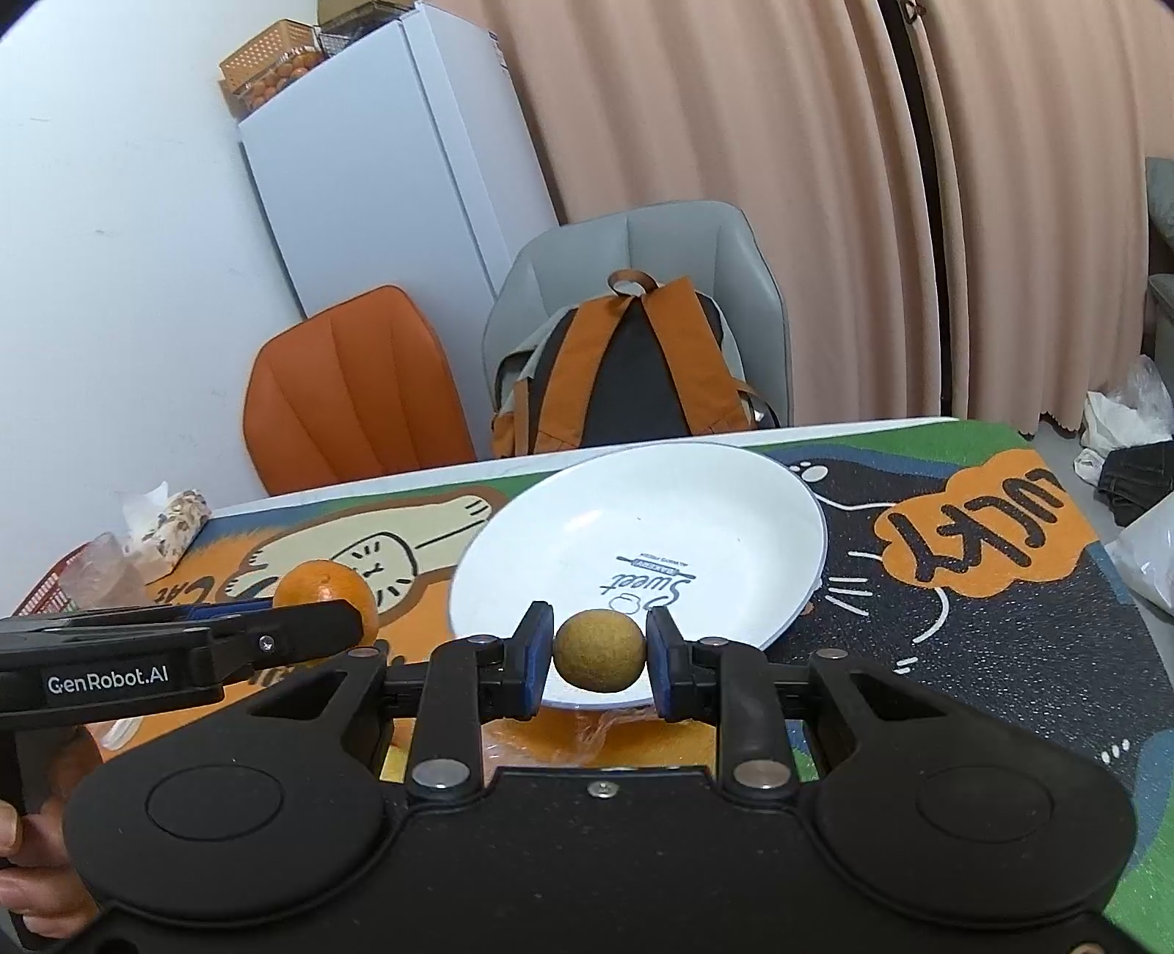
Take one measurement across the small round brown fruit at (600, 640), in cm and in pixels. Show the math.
True size ≈ 1.9 cm
Endpoints: (600, 609), (600, 693)
Size in pixels = 693 - 609 = 84 px
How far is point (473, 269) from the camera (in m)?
1.010
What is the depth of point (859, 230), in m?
1.213
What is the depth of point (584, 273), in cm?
80.7
